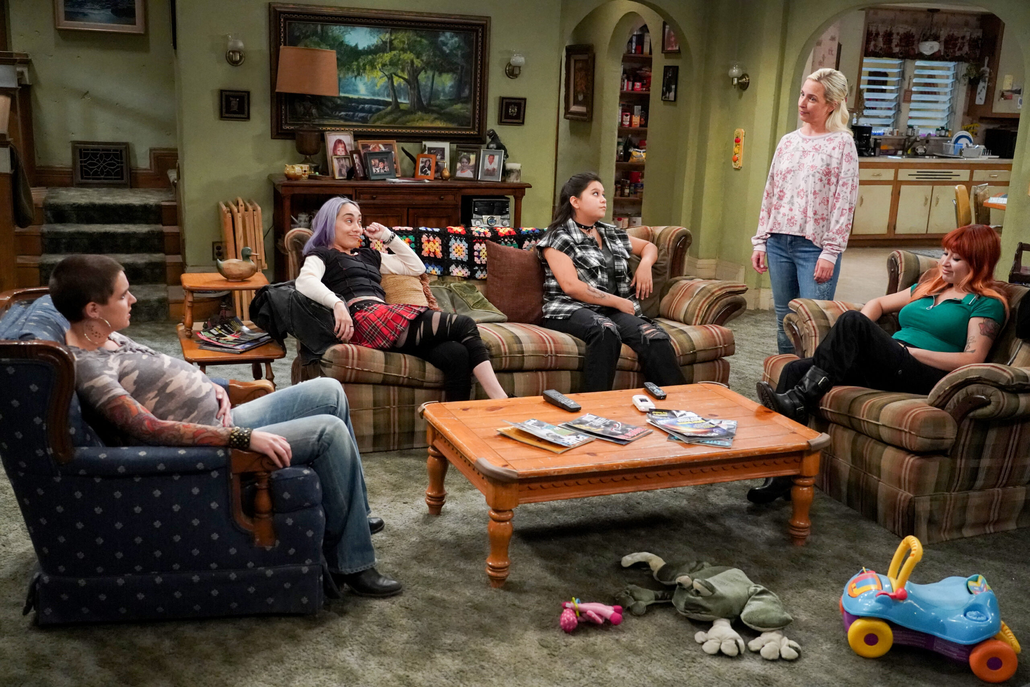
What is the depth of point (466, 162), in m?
7.108
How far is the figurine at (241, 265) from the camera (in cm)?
456.9
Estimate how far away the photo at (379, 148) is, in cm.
722.1
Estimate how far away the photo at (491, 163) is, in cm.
710.3
